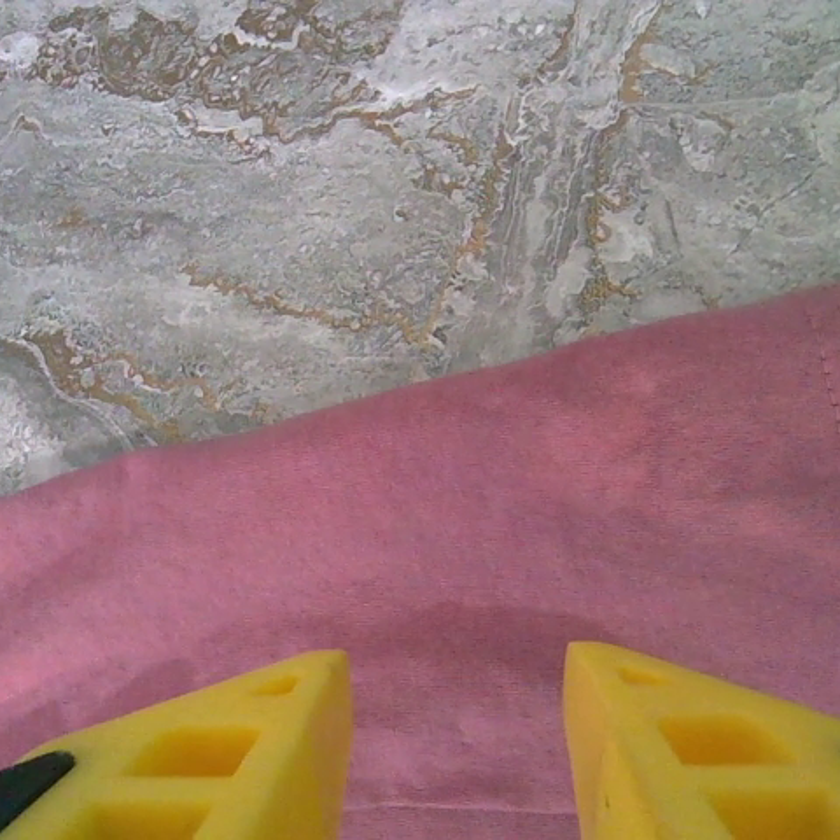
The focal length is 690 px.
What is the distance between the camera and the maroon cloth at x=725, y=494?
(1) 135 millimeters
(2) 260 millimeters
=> 1
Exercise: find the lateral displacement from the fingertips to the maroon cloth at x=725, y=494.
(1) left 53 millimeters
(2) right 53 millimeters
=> 2
